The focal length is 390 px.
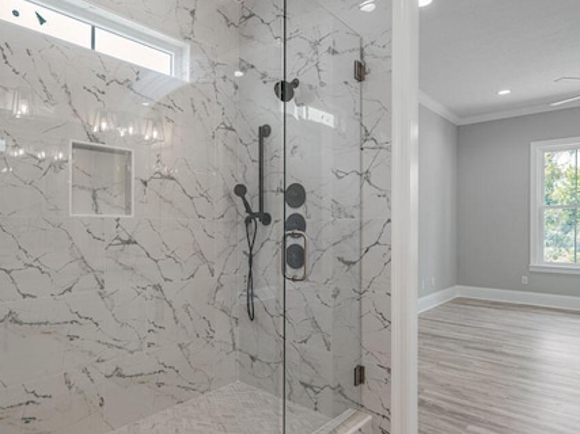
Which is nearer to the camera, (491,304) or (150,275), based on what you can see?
(150,275)

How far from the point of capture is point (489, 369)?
3.41 m

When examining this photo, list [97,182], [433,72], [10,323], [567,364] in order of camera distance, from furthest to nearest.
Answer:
[433,72]
[567,364]
[97,182]
[10,323]

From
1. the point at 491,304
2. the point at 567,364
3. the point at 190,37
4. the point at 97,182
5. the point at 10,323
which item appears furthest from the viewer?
the point at 491,304

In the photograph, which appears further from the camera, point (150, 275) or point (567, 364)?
point (567, 364)

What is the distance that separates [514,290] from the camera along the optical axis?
643 centimetres

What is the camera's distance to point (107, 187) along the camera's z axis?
2.06m

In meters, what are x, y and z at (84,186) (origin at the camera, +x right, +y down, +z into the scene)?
(-1.07, -0.16, 1.95)

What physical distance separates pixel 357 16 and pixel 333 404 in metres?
2.13

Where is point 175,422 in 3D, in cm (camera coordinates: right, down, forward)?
(-65, 116, 213)

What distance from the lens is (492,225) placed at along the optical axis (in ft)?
21.7

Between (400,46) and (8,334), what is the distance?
2.34 meters

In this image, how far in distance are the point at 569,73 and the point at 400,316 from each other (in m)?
4.58

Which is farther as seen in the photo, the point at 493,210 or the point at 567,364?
the point at 493,210

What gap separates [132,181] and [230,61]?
1.06 meters

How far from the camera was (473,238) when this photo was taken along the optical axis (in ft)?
22.2

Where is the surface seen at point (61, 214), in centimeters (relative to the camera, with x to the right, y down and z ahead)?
(-114, -1, 185)

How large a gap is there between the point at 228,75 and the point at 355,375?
2.01 metres

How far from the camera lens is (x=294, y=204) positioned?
209 cm

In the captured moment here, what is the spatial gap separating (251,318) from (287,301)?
0.43m

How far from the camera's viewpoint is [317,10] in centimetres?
229

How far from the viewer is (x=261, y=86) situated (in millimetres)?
2368

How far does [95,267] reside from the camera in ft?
6.51
